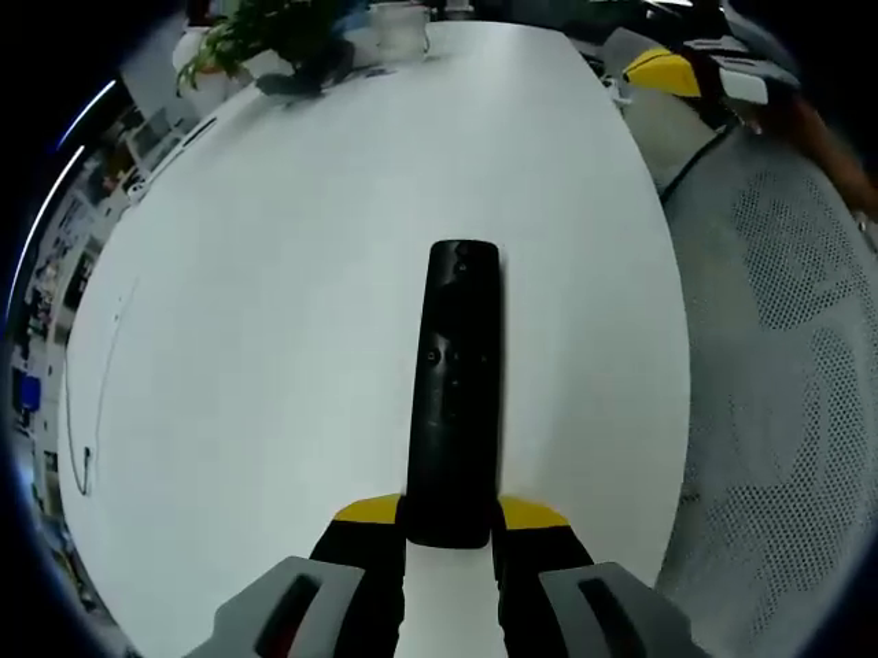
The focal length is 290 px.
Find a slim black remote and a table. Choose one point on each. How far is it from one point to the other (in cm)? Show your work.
Slim black remote: at (454, 391), depth: about 11.8 cm
Table: at (275, 343), depth: about 15.6 cm
Offset in the image plane: about 11.3 cm
Depth offset = 15.6 - 11.8 = 3.8 cm
Total distance = sqrt(offset in the image plane^2 + depth offset^2) = sqrt(11.3^2 + 3.8^2) = 11.9 cm
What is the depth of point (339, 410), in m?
0.142
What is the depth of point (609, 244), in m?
0.166
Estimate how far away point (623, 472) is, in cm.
12.4
